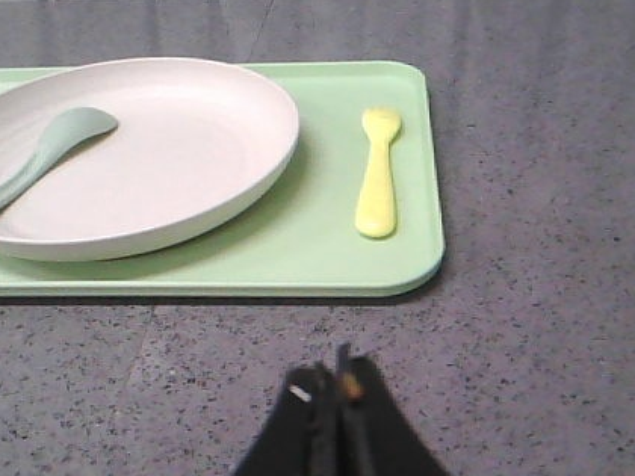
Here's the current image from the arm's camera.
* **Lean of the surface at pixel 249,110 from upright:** 37°
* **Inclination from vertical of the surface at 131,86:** 48°
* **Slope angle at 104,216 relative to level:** 2°
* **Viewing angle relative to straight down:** 54°
